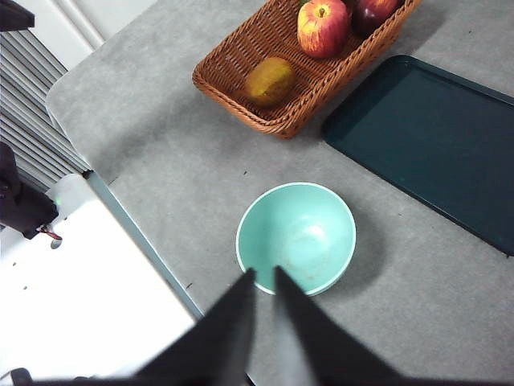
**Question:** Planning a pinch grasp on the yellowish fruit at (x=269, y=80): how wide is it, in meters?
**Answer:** 0.072 m

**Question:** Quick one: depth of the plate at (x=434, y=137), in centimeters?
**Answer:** 41.6 cm

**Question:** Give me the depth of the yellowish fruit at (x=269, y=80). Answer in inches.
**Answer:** 18.5 in

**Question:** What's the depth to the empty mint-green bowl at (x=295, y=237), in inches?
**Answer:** 16.2 in

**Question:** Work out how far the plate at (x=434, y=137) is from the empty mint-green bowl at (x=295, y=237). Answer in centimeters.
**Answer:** 19.6 cm

